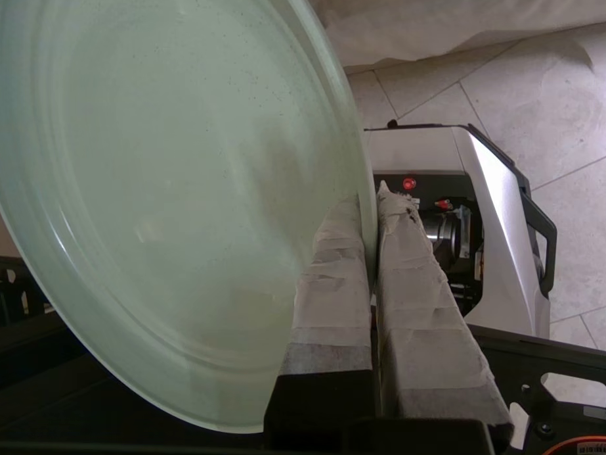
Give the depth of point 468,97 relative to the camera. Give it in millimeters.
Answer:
1017
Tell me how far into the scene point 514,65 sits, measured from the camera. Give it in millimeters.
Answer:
944
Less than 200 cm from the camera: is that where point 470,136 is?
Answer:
Yes.
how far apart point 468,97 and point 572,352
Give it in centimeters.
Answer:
91.5
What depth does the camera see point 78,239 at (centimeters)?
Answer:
21.5
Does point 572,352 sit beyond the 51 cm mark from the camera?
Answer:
No.
